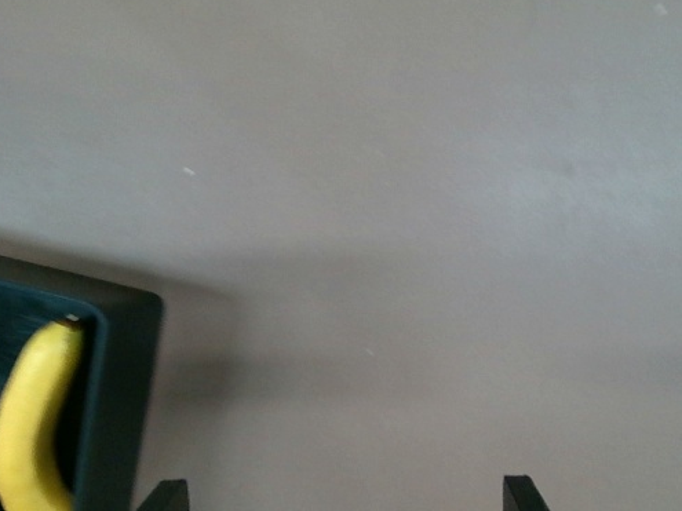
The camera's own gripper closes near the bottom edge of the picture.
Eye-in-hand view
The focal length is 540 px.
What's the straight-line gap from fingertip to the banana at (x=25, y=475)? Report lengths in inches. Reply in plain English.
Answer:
Looks like 13.2 inches.
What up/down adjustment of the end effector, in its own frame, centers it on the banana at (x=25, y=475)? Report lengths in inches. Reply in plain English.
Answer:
Move 3.8 inches down.
